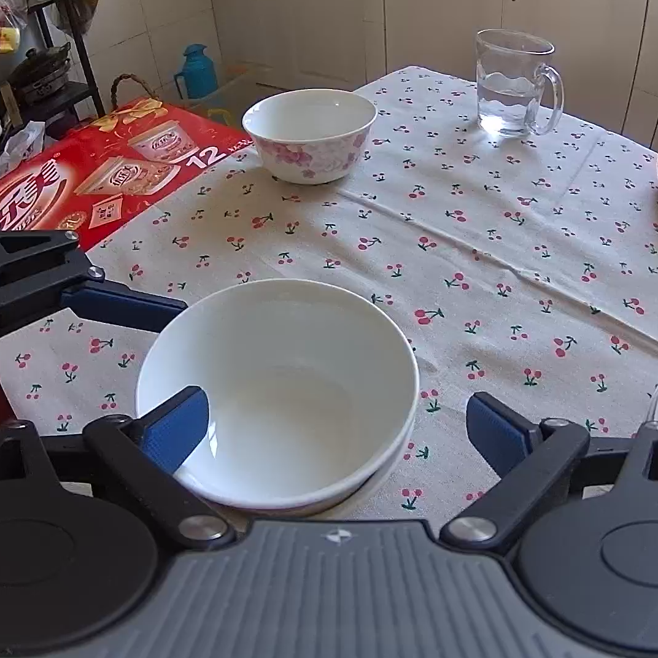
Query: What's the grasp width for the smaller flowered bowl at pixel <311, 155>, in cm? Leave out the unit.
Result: 8.9
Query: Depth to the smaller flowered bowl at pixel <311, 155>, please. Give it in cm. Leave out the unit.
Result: 33.6
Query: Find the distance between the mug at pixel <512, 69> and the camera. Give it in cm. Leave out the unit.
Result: 37.3
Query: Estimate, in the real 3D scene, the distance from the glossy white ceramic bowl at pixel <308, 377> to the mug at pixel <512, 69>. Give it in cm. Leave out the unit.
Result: 35.3
